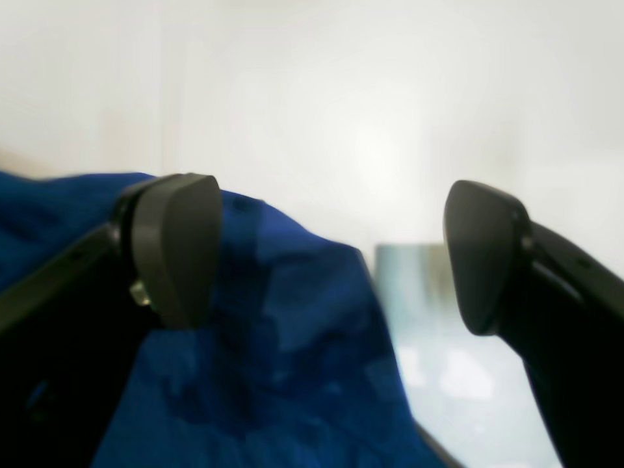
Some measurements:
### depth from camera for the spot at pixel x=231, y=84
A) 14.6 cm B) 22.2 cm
A

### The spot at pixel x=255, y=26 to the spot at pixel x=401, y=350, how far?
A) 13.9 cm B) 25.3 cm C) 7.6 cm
A

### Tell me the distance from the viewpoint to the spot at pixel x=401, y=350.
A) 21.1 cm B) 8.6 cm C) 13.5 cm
C

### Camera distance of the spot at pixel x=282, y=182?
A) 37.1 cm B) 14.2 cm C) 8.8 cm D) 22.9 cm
B

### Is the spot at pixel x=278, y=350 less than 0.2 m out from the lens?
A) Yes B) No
A

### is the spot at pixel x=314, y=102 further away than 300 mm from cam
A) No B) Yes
A

